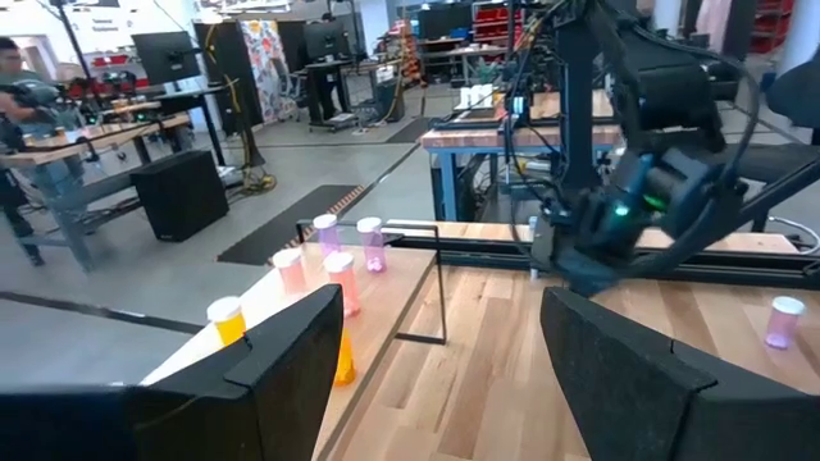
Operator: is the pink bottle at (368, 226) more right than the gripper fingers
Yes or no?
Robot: no
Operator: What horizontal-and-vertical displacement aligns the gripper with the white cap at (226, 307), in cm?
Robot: About 16.7 centimetres left and 12.1 centimetres down.
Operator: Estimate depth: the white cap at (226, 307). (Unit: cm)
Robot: Maybe 34.7 centimetres.
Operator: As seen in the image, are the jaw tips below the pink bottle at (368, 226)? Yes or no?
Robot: Yes.
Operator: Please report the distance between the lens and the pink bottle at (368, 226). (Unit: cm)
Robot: I'd say 47.2 centimetres.
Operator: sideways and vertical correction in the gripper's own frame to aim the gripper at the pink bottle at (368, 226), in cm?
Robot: Go 6.2 centimetres left and 9.7 centimetres down.
